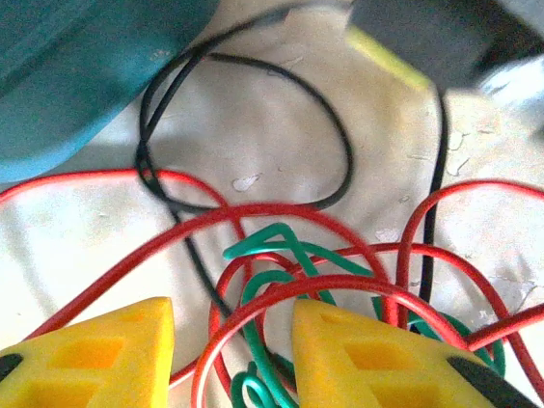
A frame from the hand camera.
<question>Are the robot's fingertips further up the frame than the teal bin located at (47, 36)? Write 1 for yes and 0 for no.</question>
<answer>0.</answer>
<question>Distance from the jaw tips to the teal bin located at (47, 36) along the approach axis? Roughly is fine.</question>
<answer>0.02 meters ahead.</answer>
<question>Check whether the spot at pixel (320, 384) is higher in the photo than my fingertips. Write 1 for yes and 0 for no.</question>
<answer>0.</answer>
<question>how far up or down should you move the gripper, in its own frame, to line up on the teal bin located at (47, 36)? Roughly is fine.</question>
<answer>It's 0.06 meters up in the gripper's frame.</answer>
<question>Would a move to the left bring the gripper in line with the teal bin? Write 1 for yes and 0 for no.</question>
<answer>1</answer>
